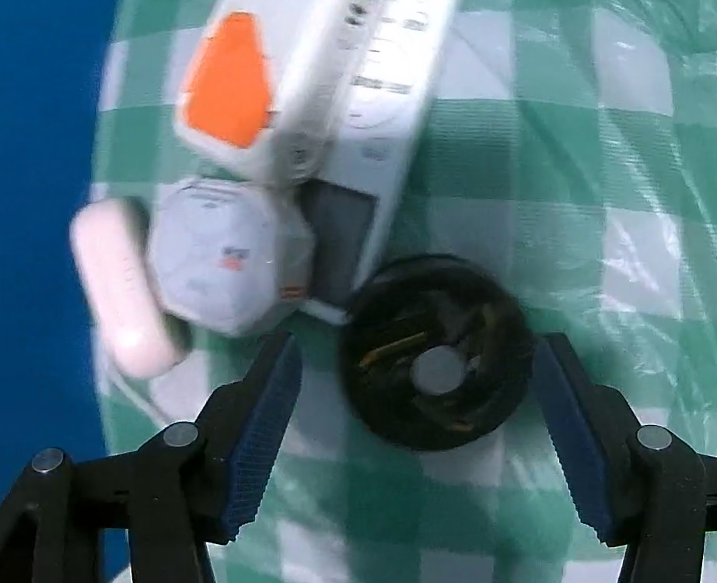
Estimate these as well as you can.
| depth to the spot at pixel (411, 516) | 17.2cm. |
| distance from camera to the spot at pixel (567, 502) | 15.4cm. |
| the spot at pixel (117, 190) distance to camera | 19.7cm. |
| est. distance the spot at pixel (355, 67) to the spot at pixel (411, 516) | 16.6cm. |
| the spot at pixel (63, 128) or the spot at pixel (589, 422) farther away | The spot at pixel (63, 128). |
| the spot at pixel (663, 353) distance to camera | 13.8cm. |
| the spot at pixel (567, 502) / the spot at pixel (589, 422) distance | 9.7cm. |
| the spot at pixel (355, 67) depth estimate | 15.1cm. |
